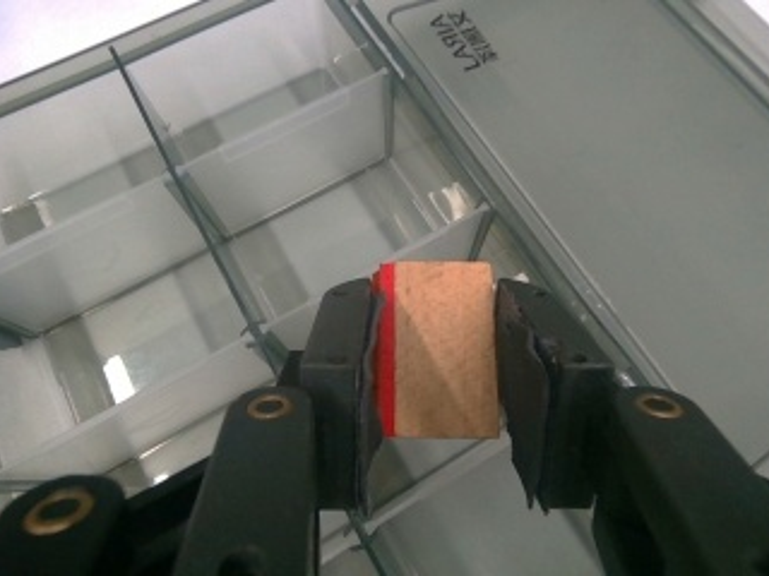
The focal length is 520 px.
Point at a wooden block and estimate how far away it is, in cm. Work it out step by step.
Position in the image: (436, 373)
Edges: (437, 262), (437, 435)
Size in pixels = 435 - 262 = 173 px
Physical size ~ 3.0 cm
Depth = focal length * physical size / size in pixels = 520 * 3.0 / 173 = 9.0 cm
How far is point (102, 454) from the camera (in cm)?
13.1
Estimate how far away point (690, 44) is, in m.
0.192
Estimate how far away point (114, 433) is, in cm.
12.2
